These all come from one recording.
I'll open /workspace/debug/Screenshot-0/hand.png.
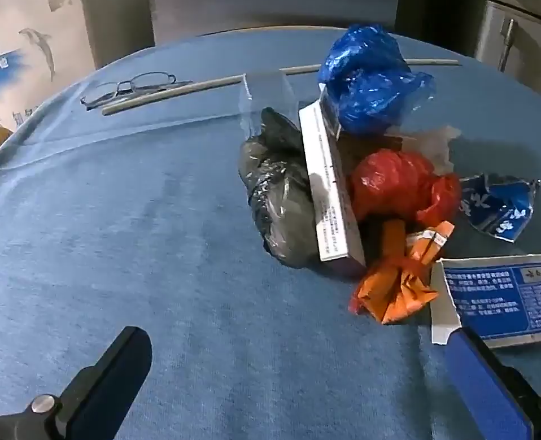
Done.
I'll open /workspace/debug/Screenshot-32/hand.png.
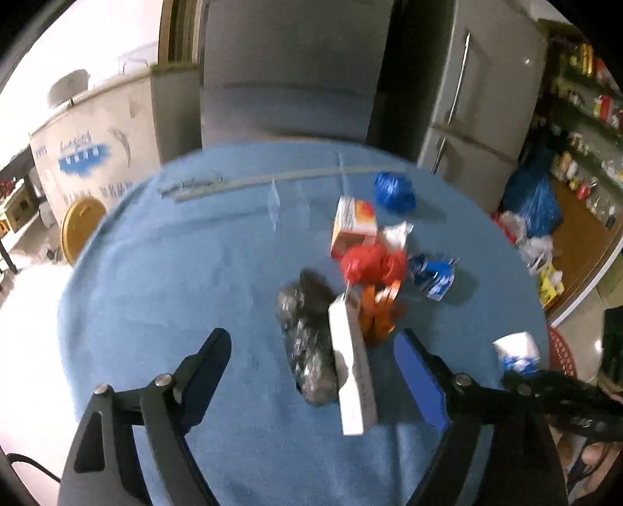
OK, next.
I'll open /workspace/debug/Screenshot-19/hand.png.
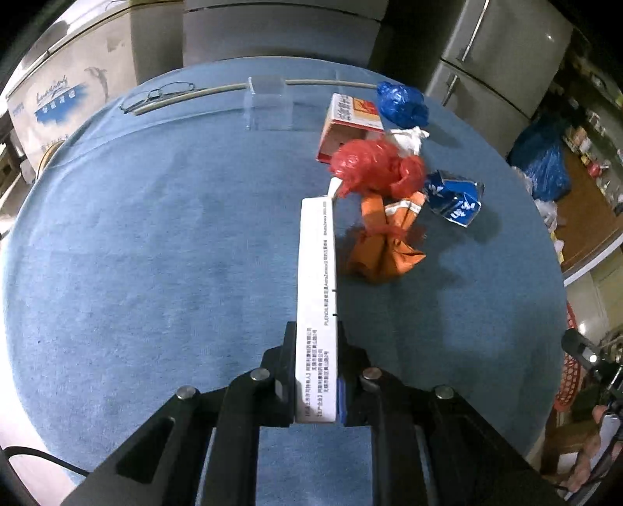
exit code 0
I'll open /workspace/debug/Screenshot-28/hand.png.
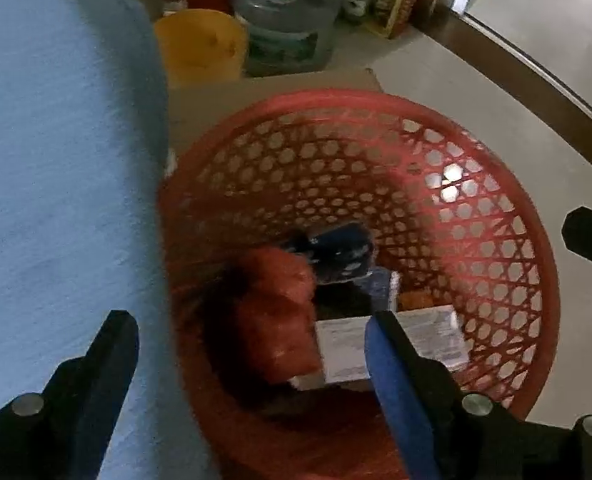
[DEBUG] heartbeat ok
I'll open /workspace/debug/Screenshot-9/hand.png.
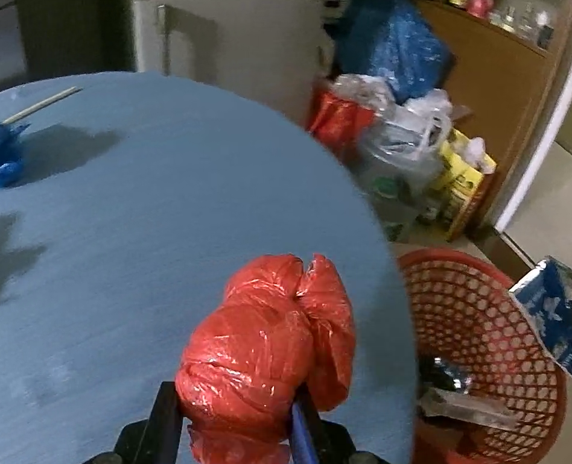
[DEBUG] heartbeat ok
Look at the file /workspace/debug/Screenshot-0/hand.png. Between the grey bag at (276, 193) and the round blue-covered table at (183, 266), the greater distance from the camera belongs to the round blue-covered table.
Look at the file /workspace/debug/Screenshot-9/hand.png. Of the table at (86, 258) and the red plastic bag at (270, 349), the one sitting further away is the table.
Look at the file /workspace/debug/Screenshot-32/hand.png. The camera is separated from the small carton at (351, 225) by 323 mm.
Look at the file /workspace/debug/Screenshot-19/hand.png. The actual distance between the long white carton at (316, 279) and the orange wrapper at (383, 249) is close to 67 mm.
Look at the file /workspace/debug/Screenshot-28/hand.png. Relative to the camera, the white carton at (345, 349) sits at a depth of 274 mm.
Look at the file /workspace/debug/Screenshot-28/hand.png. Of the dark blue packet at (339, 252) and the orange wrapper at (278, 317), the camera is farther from the dark blue packet.
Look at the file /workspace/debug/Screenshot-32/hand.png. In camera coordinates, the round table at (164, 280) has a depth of 290 mm.
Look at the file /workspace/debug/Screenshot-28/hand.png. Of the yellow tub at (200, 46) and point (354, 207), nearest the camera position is point (354, 207).
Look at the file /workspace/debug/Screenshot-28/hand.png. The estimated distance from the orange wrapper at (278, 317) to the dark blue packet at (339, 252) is 77 mm.
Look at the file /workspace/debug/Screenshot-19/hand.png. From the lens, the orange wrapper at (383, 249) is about 144 mm away.
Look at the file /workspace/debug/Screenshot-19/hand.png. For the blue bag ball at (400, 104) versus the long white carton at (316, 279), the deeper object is the blue bag ball.
